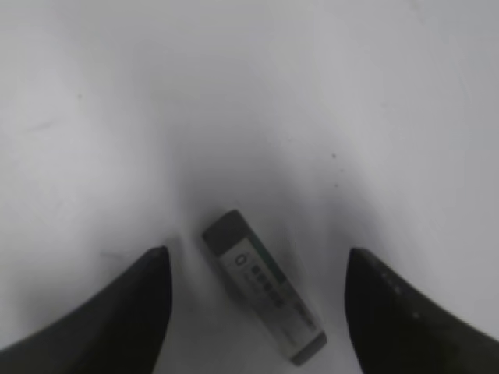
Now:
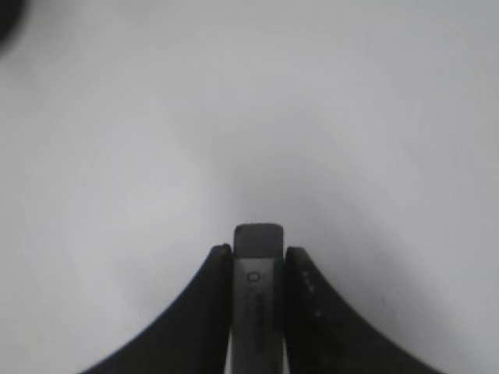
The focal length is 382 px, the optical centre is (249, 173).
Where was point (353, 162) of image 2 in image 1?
[310, 21]
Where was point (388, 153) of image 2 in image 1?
[352, 18]
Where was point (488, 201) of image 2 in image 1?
[444, 94]
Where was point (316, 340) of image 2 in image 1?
on the gripper
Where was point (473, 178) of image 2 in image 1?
[435, 65]
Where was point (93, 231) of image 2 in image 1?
out of view
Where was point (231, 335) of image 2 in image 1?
on the gripper
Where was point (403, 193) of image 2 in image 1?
[359, 70]
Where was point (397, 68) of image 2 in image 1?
out of view
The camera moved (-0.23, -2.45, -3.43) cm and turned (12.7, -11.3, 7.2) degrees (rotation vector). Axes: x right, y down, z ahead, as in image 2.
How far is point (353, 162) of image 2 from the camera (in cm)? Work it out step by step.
In image 1: (310, 21)
Lens distortion: small
Without the rotation = (310, 21) rotated by (-12.7, 11.3, -7.2) degrees = (370, 97)
Disparity in y = 97 − 162 = -65 px
Pixels from centre = 97 − 173 = -76 px
Depth = (focal length × move down − pixels from centre × move ahead) / disparity = (382 × (-2.45) − (-76) × (-3.43)) / (-65) = (-935.9 − 260.68) / (-65) = -1196.58 / (-65) = 18.4 cm
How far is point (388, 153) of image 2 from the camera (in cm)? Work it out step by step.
In image 1: (352, 18)
Lens distortion: small
Without the rotation = (352, 18) rotated by (-12.7, 11.3, -7.2) degrees = (413, 87)
Disparity in y = 87 − 153 = -66 px
Pixels from centre = 87 − 173 = -86 px
Depth = (focal length × move down − pixels from centre × move ahead) / disparity = (382 × (-2.45) − (-86) × (-3.43)) / (-66) = (-935.9 − 294.98) / (-66) = -1230.88 / (-66) = 18.6 cm
